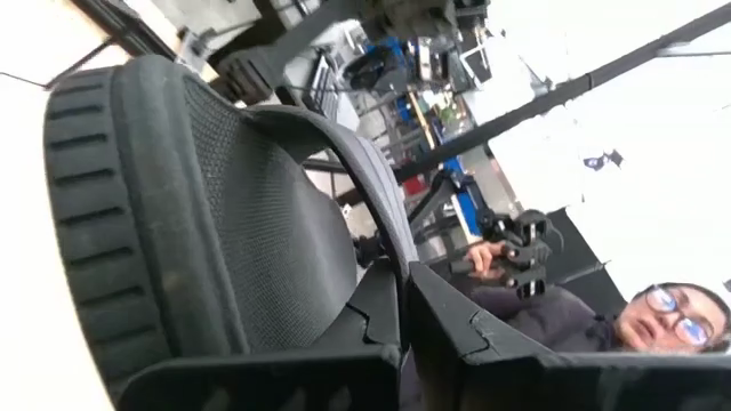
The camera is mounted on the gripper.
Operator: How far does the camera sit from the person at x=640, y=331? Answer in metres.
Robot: 0.779 metres
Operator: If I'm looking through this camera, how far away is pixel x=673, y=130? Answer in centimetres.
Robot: 357.4 centimetres
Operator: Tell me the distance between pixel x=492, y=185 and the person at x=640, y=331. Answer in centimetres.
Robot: 433.1 centimetres
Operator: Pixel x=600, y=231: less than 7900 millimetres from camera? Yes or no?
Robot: yes
